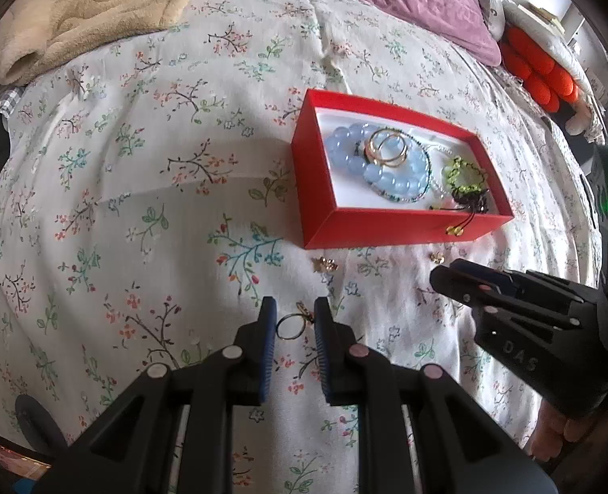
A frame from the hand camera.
Q: Point 142,76 to the floral bedsheet at 151,159, how far? Tell me briefly.
A: They're about 15.2 cm apart.
Q: Estimate the camera's range to the floral bedsheet at 151,159. Tell me briefly.
A: The floral bedsheet at 151,159 sits about 15.6 cm away.
Q: I need to know which is nearer the camera, point 318,203 or point 255,211. Tell me briefly.
A: Point 318,203 sits closer.
Q: I'd like the distance from the camera to point 236,351. Tell me briefly.
A: It's roughly 7.4 cm from the lens.
Q: Estimate how far point 85,211 lies from point 343,164 in the physical scene. Tell me briefly.
A: Best guess: 20.3 cm.
Q: farther from camera: point 85,211 or point 142,76? Tell me briefly.
A: Looks like point 142,76.
Q: How much is the distance from point 255,211 to point 304,269? Tell me briefly.
A: Roughly 4.9 cm in a straight line.
Q: Could you estimate how far point 343,164 is from the camera? Tell me briefly.
A: Approximately 14.6 cm.
